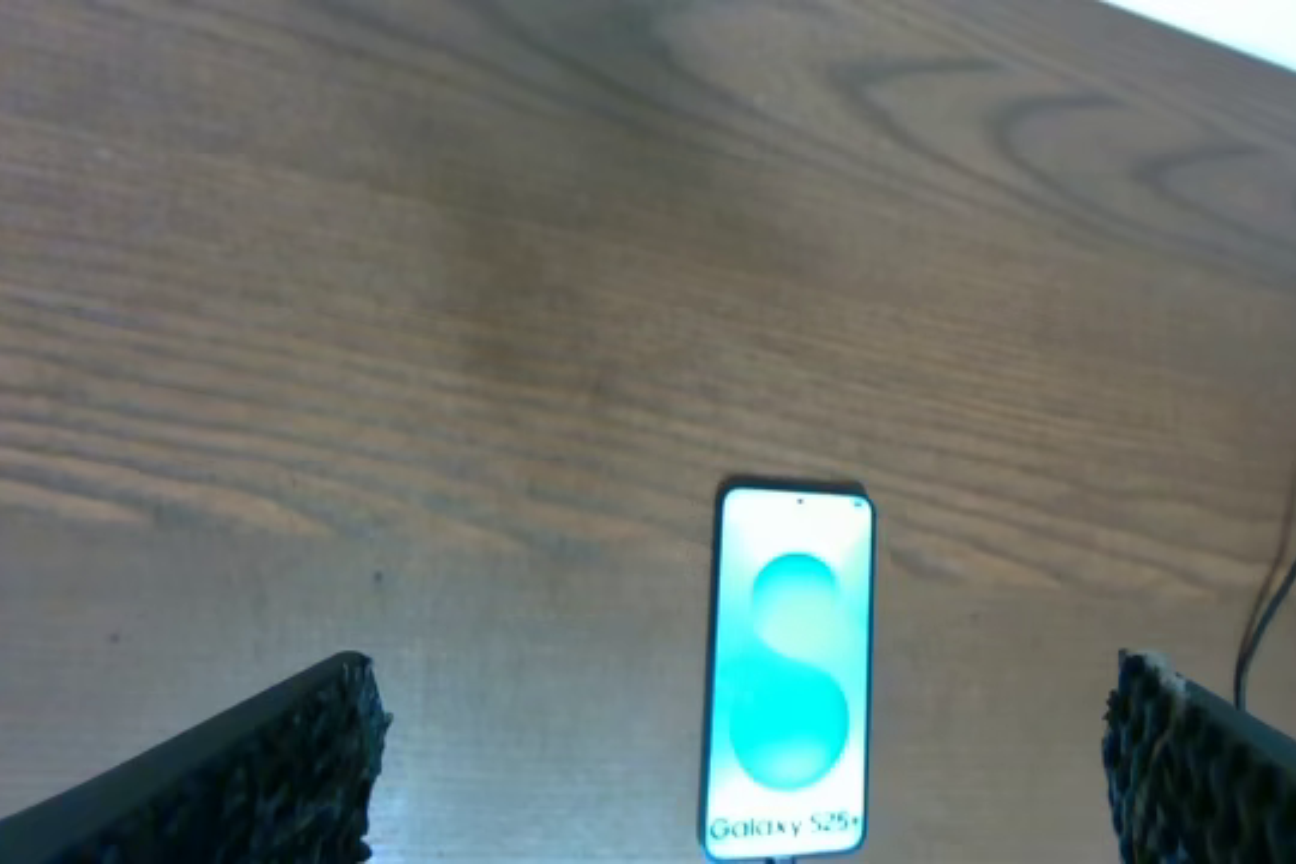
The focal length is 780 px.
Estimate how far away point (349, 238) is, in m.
0.311
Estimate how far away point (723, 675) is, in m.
0.332
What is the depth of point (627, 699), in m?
0.324
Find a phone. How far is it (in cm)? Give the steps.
Position in the image: (793, 560)
Edge pixels: (709, 668), (870, 675)
Apparent span = √((870 − 709)² + (675 − 668)²) = 161 px
Actual span ≈ 7.4 cm
Depth = focal length × actual span / apparent span = 780 × 7.4 / 161 = 35.9 cm
